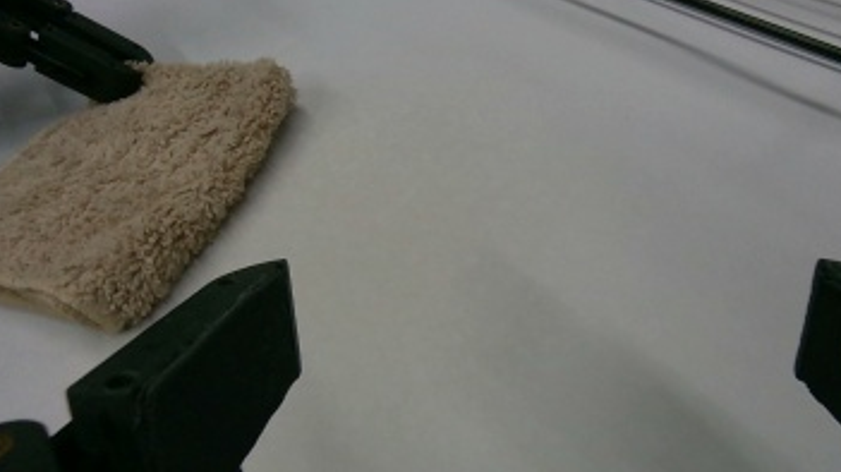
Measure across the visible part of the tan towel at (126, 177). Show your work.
True span: about 12.3 cm
Opposite edges: (22, 303), (221, 63)
Span in pixels = sqrt((221 - 22)^2 + (303 - 63)^2) = 312 px
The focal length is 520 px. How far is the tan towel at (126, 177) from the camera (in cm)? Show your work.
Depth = focal length * true span / span in pixels = 520 * 12.3 / 312 = 20.5 cm
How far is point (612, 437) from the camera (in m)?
0.135
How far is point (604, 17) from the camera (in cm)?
23.9
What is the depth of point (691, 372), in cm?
14.1
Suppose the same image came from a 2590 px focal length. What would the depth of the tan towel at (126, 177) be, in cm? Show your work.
Depth = focal length * true span / span in pixels = 2590 * 12.3 / 312 = 102.1 cm
